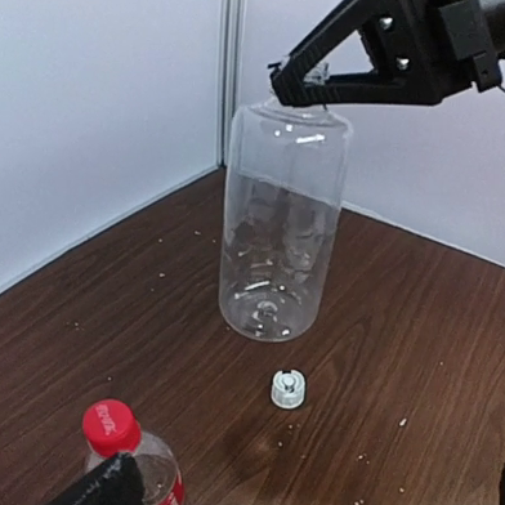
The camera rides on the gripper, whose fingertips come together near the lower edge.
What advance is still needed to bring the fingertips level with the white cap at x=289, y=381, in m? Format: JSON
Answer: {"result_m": 0.260}
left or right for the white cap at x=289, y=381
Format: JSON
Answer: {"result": "left"}
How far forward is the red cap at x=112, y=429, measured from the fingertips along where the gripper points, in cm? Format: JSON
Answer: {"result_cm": 8.1}
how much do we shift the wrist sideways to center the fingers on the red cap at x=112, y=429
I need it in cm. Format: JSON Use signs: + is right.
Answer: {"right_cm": -11.0}
